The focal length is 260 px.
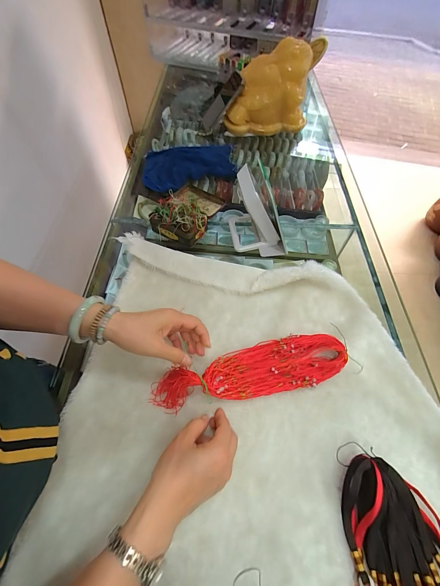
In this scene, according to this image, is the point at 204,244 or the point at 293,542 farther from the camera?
the point at 204,244

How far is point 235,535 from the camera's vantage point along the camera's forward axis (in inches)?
12.28

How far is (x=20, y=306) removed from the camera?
0.326 m

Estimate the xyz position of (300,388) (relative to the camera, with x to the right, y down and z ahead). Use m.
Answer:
(0.120, 0.143, 0.398)

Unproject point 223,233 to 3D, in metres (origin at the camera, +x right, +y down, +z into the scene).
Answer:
(0.009, -0.159, 0.711)

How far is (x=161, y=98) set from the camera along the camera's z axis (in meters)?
1.102

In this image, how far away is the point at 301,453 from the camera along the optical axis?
0.353 m

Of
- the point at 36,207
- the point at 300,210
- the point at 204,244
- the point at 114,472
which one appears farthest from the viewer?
the point at 36,207

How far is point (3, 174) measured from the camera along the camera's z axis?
3.485ft

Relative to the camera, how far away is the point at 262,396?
39.2 cm

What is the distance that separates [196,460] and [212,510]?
9.6 cm

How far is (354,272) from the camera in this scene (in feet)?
2.207

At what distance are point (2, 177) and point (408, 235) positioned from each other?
7.459 ft

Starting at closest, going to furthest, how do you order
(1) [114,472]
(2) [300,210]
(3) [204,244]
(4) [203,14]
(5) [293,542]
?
(5) [293,542], (1) [114,472], (3) [204,244], (2) [300,210], (4) [203,14]

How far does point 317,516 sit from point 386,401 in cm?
18.1

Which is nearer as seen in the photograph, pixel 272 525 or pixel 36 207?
pixel 272 525

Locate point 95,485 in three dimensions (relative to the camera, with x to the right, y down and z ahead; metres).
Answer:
(-0.159, 0.246, 0.337)

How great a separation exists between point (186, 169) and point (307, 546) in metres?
0.735

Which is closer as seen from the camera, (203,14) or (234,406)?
(234,406)

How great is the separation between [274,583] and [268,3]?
4.942ft

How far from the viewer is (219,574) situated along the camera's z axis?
29.4cm

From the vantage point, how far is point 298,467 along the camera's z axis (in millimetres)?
345

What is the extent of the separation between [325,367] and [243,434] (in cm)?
15.3
